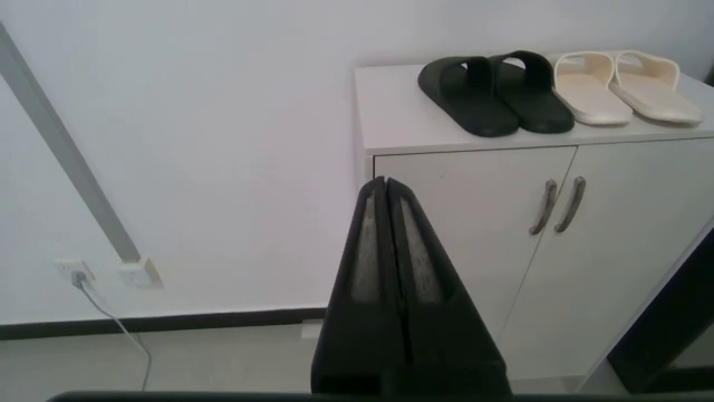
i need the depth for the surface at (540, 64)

roughly 42.4cm

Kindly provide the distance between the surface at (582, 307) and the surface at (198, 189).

roughly 66.2cm

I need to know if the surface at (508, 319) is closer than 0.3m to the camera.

no

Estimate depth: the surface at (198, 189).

roughly 66.4cm

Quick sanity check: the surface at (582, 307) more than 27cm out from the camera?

yes

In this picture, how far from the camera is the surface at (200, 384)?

roughly 82.3cm

